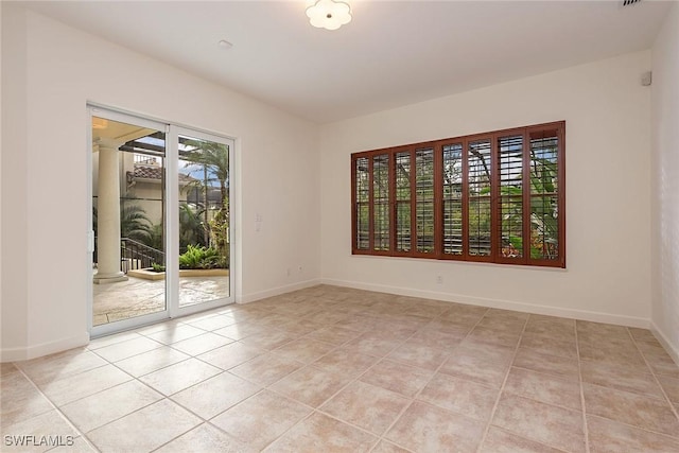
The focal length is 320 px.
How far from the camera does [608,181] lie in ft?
11.7

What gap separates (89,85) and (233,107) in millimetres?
1664

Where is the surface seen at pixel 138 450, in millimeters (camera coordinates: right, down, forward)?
(-1009, 1123, 1622)

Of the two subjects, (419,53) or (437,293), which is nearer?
(419,53)

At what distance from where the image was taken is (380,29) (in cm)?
301

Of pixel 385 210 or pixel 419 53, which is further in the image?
pixel 385 210

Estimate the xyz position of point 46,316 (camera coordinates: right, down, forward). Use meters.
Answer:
(-2.56, 0.79, 2.82)

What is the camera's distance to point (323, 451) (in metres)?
1.62

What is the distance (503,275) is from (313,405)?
3.20m

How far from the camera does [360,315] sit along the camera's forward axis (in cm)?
398

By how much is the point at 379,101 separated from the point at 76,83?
356 centimetres

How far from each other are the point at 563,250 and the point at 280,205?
153 inches

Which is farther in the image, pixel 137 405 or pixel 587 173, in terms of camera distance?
pixel 587 173

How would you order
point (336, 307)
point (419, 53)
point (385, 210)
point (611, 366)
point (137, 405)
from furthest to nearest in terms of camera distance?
point (385, 210) → point (336, 307) → point (419, 53) → point (611, 366) → point (137, 405)

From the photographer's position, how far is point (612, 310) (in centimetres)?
357

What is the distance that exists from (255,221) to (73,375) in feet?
8.88

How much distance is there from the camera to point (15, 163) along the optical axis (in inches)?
105

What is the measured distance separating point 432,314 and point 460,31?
3.07 metres

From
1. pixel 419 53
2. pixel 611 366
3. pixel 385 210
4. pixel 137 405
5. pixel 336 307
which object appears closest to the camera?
pixel 137 405

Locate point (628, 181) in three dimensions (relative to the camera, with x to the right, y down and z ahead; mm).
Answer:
(3111, -480, 3479)

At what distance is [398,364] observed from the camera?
2.62m

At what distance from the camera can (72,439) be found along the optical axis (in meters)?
1.70

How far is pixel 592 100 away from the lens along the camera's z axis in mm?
3645
